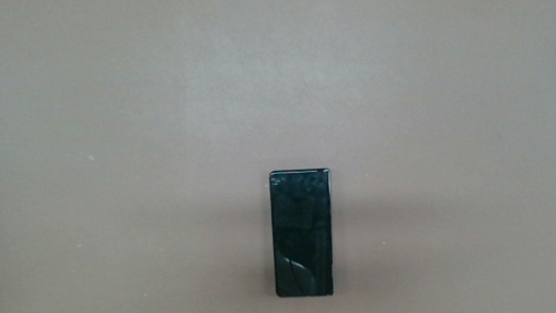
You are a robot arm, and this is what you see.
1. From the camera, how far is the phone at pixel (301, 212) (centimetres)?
51.3
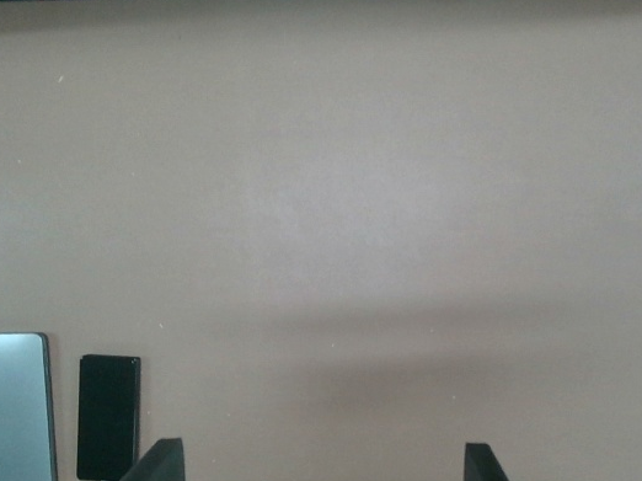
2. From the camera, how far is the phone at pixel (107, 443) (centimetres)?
58.2
